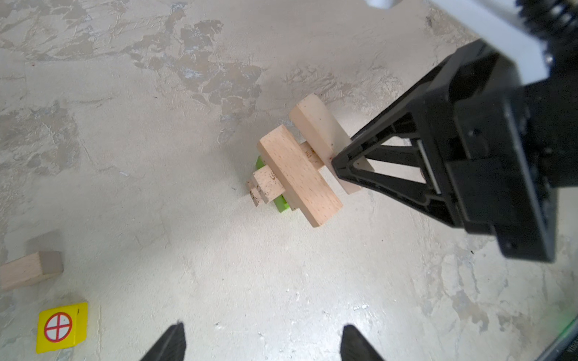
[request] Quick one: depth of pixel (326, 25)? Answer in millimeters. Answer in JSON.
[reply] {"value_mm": 371}
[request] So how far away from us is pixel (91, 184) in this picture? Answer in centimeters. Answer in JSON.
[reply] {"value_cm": 23.7}
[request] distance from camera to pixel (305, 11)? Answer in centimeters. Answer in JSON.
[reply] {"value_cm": 36.9}
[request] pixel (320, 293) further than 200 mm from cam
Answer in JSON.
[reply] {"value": true}
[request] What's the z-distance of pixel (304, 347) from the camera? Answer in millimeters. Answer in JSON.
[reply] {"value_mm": 253}
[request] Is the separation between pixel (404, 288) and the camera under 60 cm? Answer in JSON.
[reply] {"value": true}
